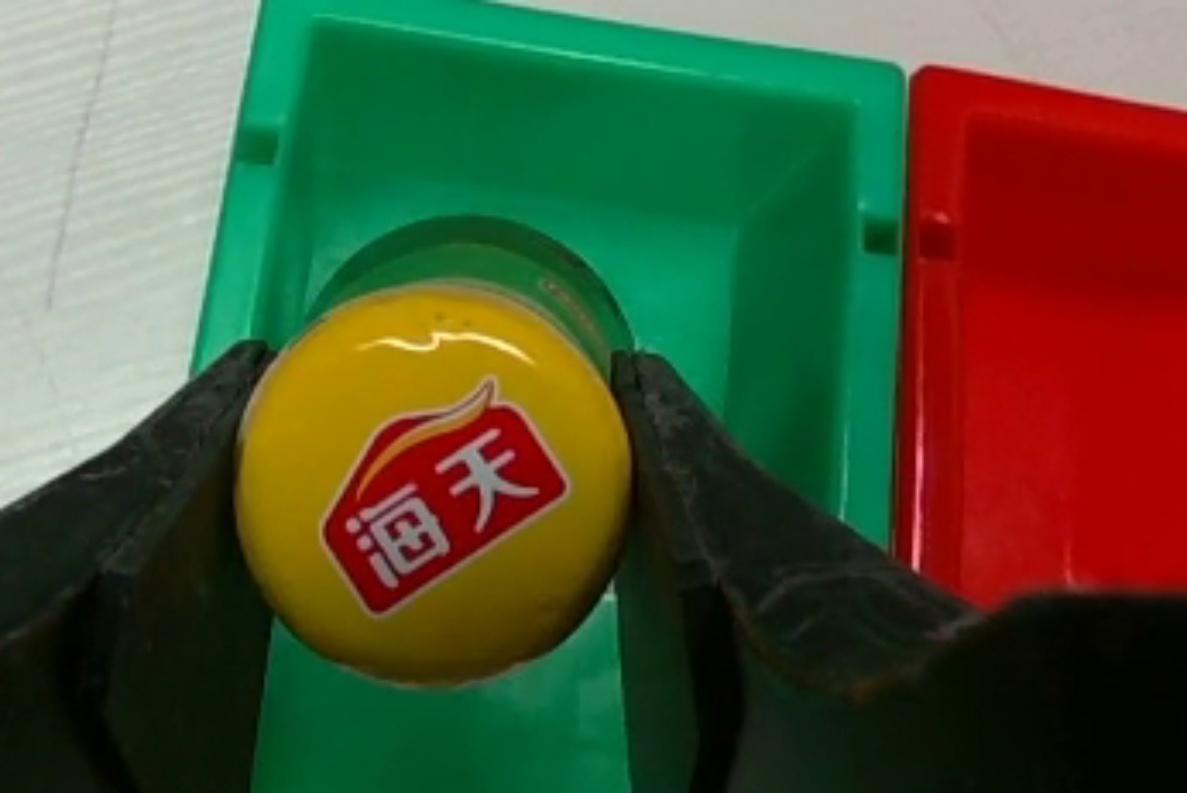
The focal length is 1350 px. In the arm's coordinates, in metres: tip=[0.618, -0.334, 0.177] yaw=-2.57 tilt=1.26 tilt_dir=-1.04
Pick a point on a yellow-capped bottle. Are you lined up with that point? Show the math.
Yellow-capped bottle: pixel (437, 454)
Spot straight below the gripper: (450, 377)
Gap right in the picture ~ -0.004 m
Gap up in the picture ~ -0.017 m
Picture right, in the arm's axes = (cos(yaw), sin(yaw)) = (cos(-2.57), sin(-2.57)) = (-0.841, -0.541)
Picture up, in the arm's axes = (-sin(yaw), cos(yaw)) = (0.541, -0.841)
Move = gap right * picture right + gap up * picture up = -0.004 * (-0.841, -0.541) + (-0.017) * (0.541, -0.841) = (-0.006, 0.016) m
Target = tip + move = (0.618, -0.334) + (-0.006, 0.016) = (0.612, -0.318) m
Distance to move = sqrt((-0.006)**2 + 0.016**2) = 0.017 m
Lined up (within 0.02 m)? 0.017 < 0.02, so yes
